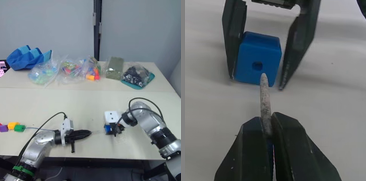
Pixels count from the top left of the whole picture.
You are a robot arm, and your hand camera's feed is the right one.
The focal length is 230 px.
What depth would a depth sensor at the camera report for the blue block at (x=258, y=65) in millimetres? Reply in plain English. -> I'd estimate 162 millimeters.
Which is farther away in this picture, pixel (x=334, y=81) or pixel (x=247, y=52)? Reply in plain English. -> Pixel (x=334, y=81) is farther.
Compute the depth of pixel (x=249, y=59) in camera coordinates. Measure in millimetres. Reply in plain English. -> 156 millimeters, roughly.
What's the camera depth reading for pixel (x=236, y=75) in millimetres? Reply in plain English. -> 162 millimeters or so.
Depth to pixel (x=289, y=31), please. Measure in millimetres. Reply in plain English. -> The camera is 171 millimeters from pixel (x=289, y=31).
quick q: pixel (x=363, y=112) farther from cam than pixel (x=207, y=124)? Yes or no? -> yes
